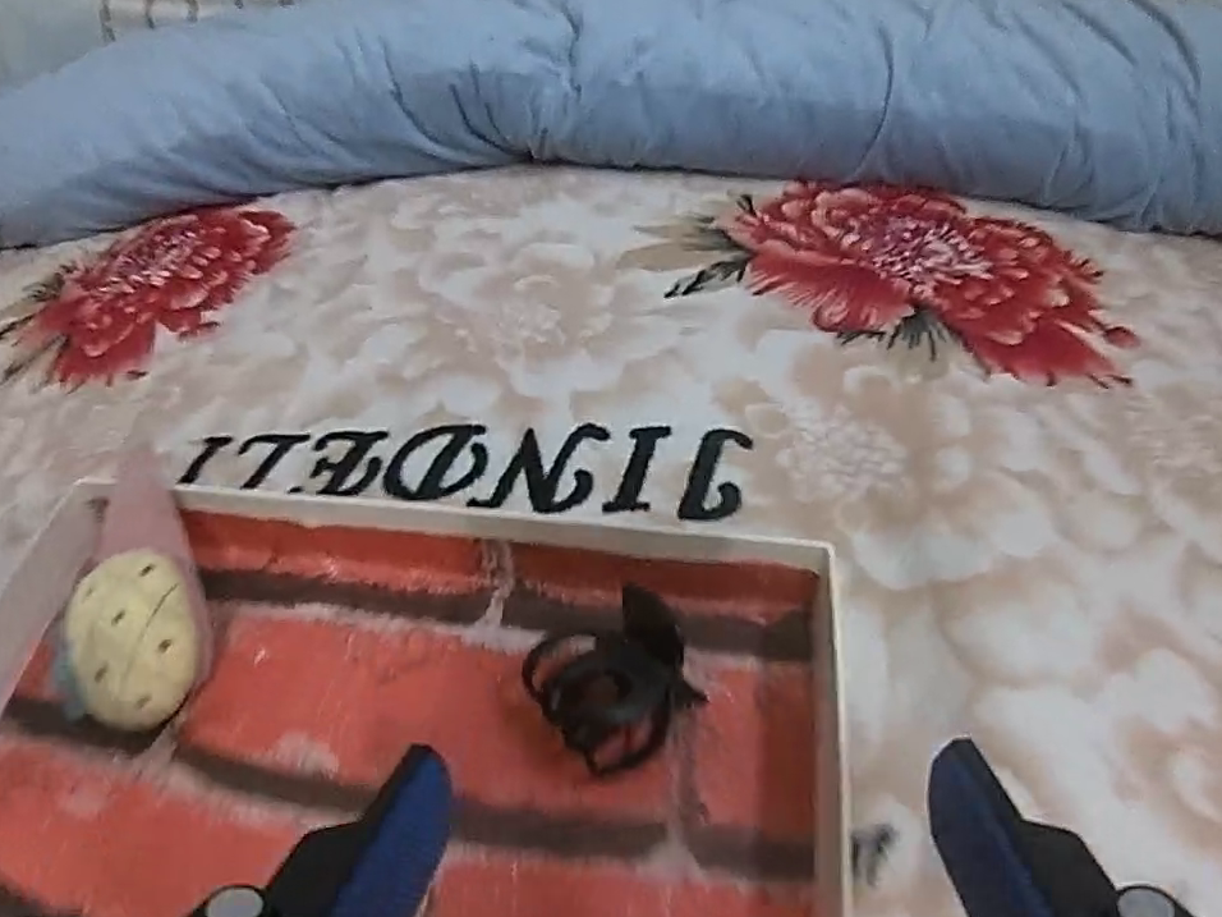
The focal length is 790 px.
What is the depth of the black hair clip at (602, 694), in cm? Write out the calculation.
Real size: about 4.7 cm
Endpoints: (551, 726), (685, 643)
Apparent size = sqrt((685 - 551)^2 + (726 - 643)^2) = 158 px
Depth = focal length * real size / apparent size = 790 * 4.7 / 158 = 23.5 cm
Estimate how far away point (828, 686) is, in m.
0.24
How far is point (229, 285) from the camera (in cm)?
48.1
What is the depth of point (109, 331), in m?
0.44
